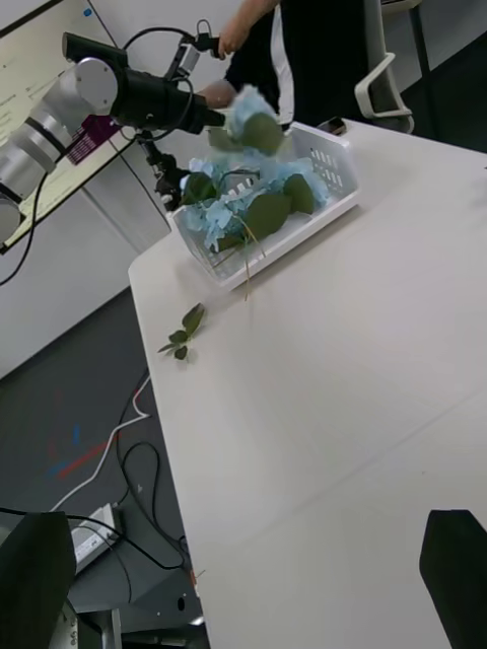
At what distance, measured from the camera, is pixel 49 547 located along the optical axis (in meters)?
0.092

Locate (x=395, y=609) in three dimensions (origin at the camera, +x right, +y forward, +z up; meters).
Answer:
(0.143, 0.358, -0.259)

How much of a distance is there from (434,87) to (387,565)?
9.593 feet

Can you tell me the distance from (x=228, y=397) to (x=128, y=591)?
110.0cm

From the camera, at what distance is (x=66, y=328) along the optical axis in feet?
8.970

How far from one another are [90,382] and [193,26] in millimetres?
1954

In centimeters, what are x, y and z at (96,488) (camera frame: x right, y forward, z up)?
(-60.0, 168.3, -69.1)

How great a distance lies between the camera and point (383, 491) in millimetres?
428

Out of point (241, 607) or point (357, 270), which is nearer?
point (241, 607)

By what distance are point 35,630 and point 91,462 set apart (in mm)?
1911

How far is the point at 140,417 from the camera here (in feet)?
6.041

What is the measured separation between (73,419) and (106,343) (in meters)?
0.517

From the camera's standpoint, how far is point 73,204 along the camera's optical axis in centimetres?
230.0

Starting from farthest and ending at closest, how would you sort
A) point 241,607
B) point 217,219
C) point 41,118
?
point 217,219 > point 41,118 > point 241,607

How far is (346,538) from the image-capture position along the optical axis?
1.364 feet

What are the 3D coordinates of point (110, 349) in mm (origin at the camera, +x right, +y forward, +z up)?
(-759, 2362, -139)

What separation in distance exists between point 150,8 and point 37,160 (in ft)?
6.130

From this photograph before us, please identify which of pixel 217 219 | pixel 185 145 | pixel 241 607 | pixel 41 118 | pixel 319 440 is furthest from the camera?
pixel 185 145

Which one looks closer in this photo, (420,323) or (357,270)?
(420,323)

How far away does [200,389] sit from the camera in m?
0.671

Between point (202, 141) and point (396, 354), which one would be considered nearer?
point (396, 354)

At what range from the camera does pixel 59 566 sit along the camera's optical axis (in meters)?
0.096

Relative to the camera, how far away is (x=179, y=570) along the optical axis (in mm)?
1259
